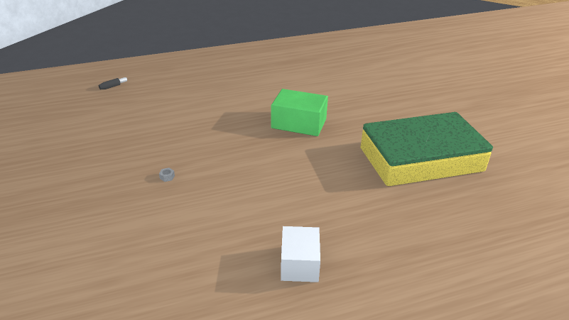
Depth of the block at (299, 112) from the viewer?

54.7 centimeters.

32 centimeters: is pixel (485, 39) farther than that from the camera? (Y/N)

Y.

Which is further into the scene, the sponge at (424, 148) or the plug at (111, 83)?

The plug.

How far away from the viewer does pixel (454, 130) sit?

51.5 centimeters.

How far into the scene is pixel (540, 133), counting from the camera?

57.2 centimeters.

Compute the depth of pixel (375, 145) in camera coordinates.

49.9 centimeters.

